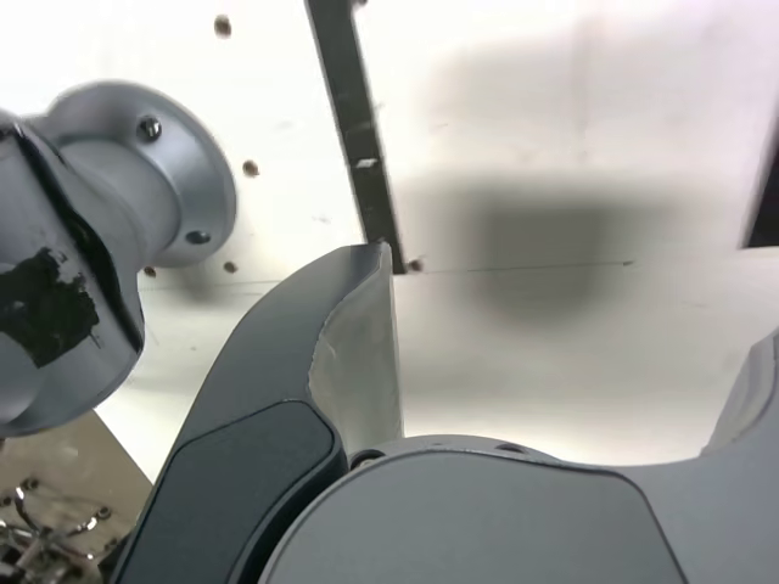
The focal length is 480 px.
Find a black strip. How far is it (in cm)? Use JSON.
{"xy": [338, 55], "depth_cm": 21.0}
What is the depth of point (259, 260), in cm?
28.6
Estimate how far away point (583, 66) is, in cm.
19.7
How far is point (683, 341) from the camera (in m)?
0.270
